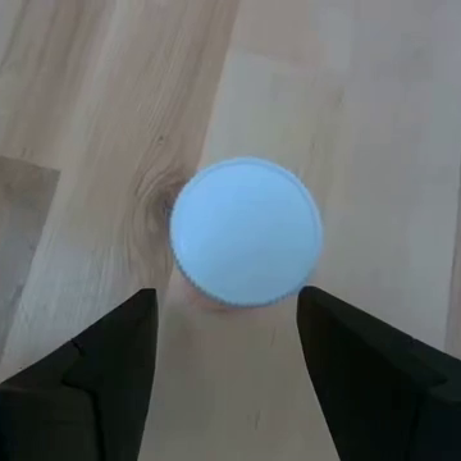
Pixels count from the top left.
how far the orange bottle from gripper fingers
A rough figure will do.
4 cm
